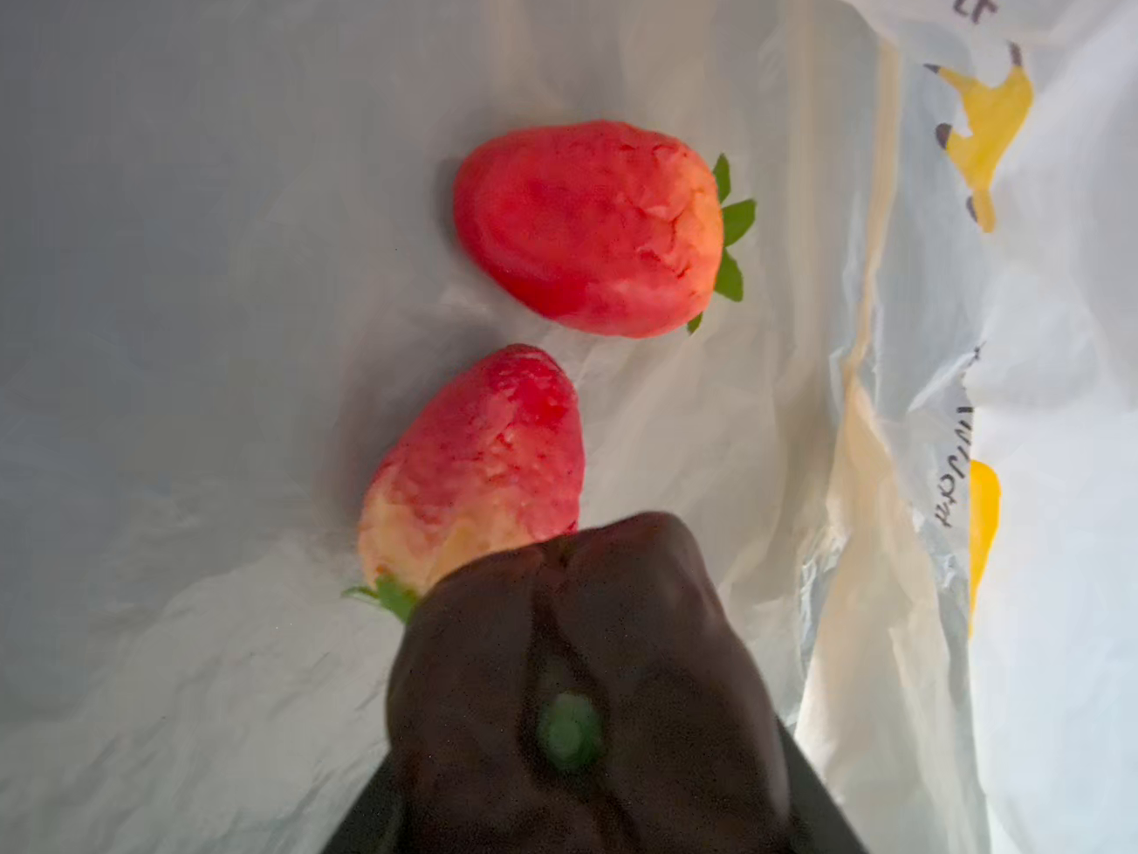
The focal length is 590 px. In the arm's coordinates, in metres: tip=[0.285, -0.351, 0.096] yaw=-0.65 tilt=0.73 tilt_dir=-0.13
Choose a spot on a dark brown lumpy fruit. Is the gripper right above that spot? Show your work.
Dark brown lumpy fruit: at (588, 726)
Spot straight below the gripper: (585, 757)
Gap right in the picture ~ -0.012 m
Gap up in the picture ~ 0.019 m
Picture right, in the arm's axes = (cos(yaw), sin(yaw)) = (cos(-0.65), sin(-0.65)) = (0.796, -0.605)
Picture up, in the arm's axes = (-sin(yaw), cos(yaw)) = (0.605, 0.796)
Move = gap right * picture right + gap up * picture up = -0.012 * (0.796, -0.605) + 0.019 * (0.605, 0.796) = (0.002, 0.022) m
New position = tip + move = (0.285, -0.351) + (0.002, 0.022) = (0.287, -0.329) m
Distance to move = sqrt(0.002**2 + 0.022**2) = 0.022 m
Lined up (within 0.02 m)? 0.022 >= 0.02, so no
